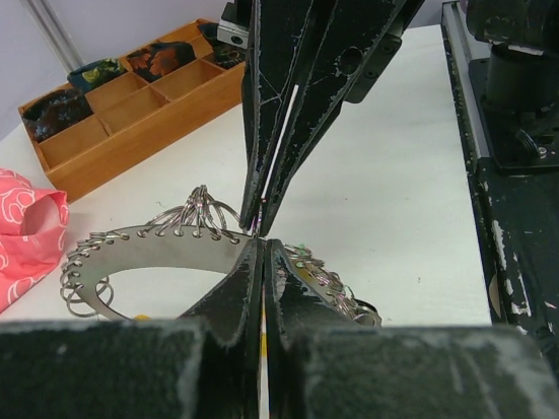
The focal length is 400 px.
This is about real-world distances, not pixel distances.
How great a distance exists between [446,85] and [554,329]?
308 mm

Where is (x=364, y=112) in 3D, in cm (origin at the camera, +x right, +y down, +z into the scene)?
(10.0, -11.4, 46.3)

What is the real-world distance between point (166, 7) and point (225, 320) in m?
0.76

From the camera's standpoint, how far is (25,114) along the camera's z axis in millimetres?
520

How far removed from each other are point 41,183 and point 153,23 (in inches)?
15.34

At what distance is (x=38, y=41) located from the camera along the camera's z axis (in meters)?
0.74

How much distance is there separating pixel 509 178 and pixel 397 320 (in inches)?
6.62

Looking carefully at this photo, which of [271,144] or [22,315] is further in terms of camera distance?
[22,315]

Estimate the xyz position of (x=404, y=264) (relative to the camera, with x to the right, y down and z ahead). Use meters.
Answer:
(0.096, 0.042, 0.309)

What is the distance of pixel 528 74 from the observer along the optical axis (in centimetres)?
34.5

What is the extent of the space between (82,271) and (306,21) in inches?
5.75

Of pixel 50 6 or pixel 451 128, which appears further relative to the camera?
pixel 50 6

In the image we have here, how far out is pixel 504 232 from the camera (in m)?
0.30

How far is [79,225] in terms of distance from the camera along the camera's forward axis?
0.43 metres

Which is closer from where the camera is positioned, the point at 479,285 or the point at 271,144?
the point at 271,144

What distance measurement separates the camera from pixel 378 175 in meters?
0.38

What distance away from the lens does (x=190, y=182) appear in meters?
0.44

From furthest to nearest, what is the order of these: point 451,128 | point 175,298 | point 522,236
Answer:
point 451,128
point 175,298
point 522,236

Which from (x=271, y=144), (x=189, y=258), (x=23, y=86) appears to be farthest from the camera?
(x=23, y=86)

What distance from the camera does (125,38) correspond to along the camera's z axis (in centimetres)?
76.1

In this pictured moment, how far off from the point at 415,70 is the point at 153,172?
1.161 ft

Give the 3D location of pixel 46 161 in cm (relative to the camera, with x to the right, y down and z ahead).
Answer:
(-29.2, -6.0, 48.4)

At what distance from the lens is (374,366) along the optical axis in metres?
0.03
